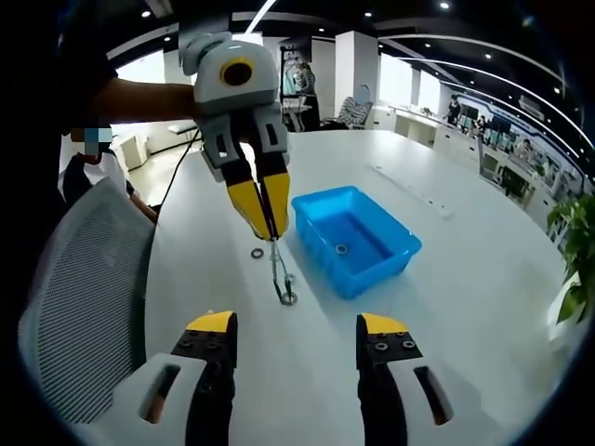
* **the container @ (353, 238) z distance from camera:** 304 mm.
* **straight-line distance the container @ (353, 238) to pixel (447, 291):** 175 mm.
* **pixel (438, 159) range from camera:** 692 mm.
